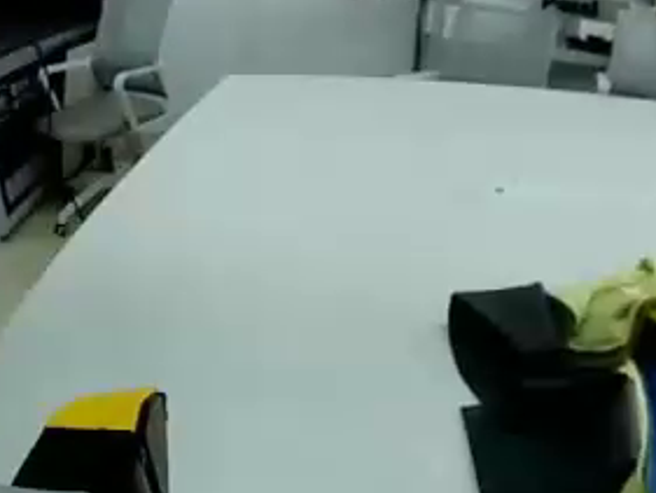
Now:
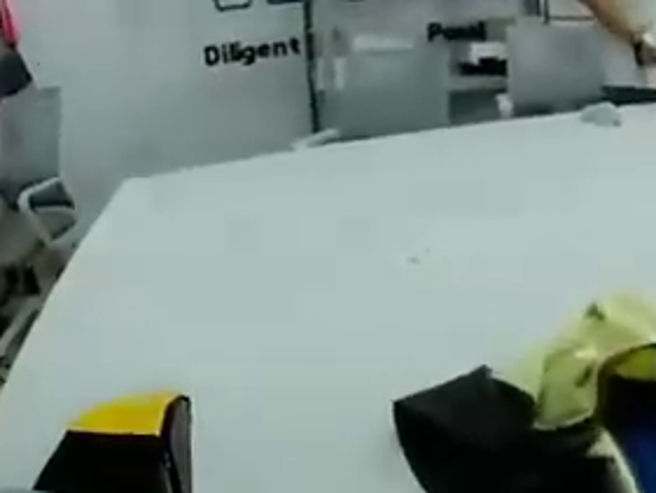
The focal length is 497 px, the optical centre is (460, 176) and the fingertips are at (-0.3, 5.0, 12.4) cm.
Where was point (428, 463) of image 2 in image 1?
[470, 352]
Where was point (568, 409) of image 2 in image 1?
[603, 337]
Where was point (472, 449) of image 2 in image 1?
[513, 348]
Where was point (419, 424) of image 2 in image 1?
[471, 317]
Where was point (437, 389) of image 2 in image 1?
[494, 292]
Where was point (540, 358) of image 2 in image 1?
[589, 289]
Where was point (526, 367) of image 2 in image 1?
[575, 293]
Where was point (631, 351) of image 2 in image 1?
out of view
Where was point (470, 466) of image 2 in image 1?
[506, 362]
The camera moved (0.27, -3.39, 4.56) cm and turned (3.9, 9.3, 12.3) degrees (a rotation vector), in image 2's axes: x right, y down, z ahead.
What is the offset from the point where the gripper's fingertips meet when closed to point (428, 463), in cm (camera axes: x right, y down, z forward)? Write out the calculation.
In image 1: (470, 352)
Lens distortion: too large to triangulate
Depth: about 27.9 cm
Right of the camera: about -2.1 cm
Down from the camera: about 18.4 cm
Offset = (right, down, depth) - fingertips = (-2.1, 18.4, 27.9) - (-0.3, 5.0, 12.4) = (-1.8, 13.4, 15.5) cm
Between the fingers? no
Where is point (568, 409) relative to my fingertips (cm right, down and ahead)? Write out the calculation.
In image 1: (603, 337)
Lens distortion: too large to triangulate
Depth: about 29.6 cm
Right of the camera: about 7.1 cm
Down from the camera: about 15.4 cm
Offset = (right, down, depth) - fingertips = (7.1, 15.4, 29.6) - (-0.3, 5.0, 12.4) = (7.4, 10.4, 17.2) cm
Between the fingers? no
